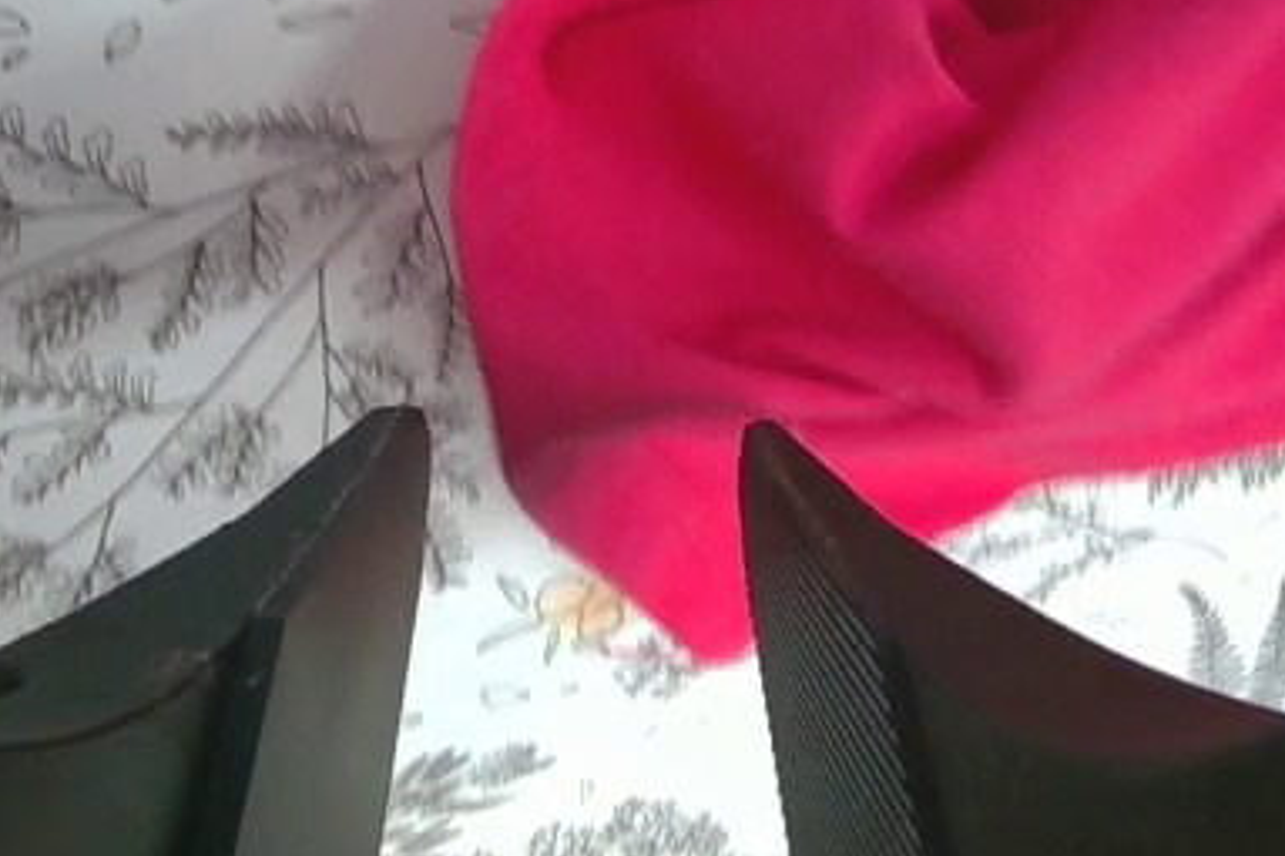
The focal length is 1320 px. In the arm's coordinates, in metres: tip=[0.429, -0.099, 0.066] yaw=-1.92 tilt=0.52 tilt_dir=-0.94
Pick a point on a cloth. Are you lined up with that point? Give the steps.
Cloth: pixel (1152, 65)
Going straight down, the gripper lands at: (541, 384)
Gap right in the picture ≈ 0.063 m
Gap up in the picture ≈ 0.040 m
Picture right, in the arm's axes = (cos(yaw), sin(yaw)) = (cos(-1.92), sin(-1.92)) = (-0.342, -0.940)
Picture up, in the arm's axes = (-sin(yaw), cos(yaw)) = (0.940, -0.342)
Move = gap right * picture right + gap up * picture up = 0.063 * (-0.342, -0.940) + 0.040 * (0.940, -0.342) = (0.016, -0.073) m
Goal = tip + move = (0.429, -0.099) + (0.016, -0.073) = (0.445, -0.172) m
Distance to move = sqrt(0.016^2 + (-0.073)^2) = 0.075 m
Lined up (within 0.02 m)? 0.075 >= 0.02, so no
